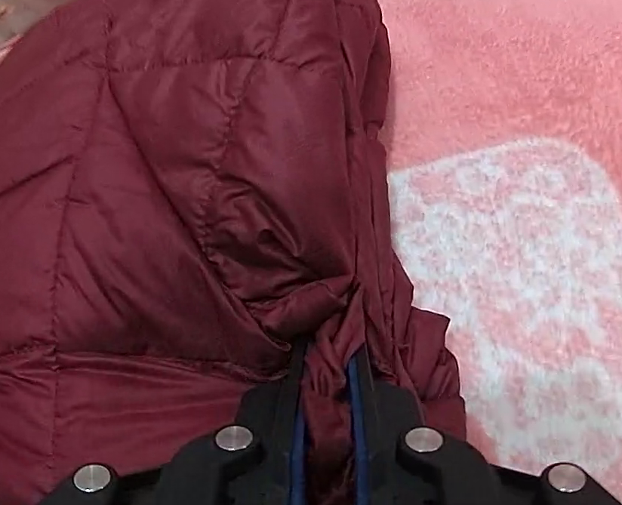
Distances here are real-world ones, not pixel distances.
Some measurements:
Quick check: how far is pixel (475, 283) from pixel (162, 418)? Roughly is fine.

108 millimeters.

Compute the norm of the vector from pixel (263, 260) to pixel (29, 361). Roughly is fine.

78 millimeters.

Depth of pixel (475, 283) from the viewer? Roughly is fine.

151 millimeters.

